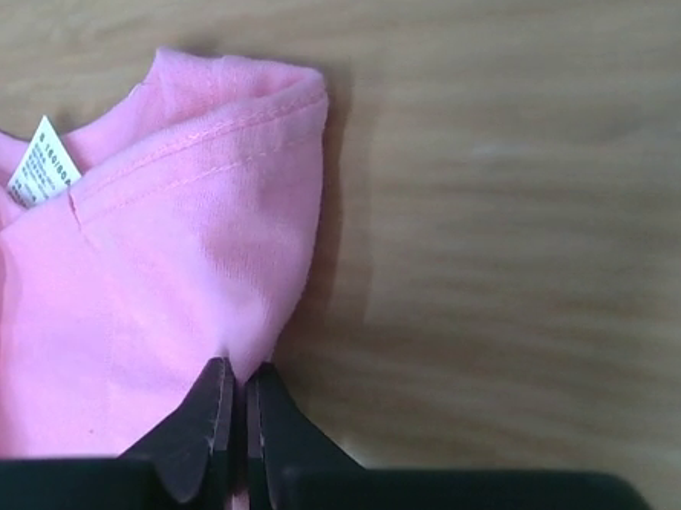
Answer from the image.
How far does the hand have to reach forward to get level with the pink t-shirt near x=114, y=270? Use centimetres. It's 3.4 cm.
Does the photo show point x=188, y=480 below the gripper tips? Yes.
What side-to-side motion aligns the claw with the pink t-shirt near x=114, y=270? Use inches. 1.5 in left.
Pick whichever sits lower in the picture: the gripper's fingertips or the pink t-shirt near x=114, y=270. The gripper's fingertips are lower in the picture.
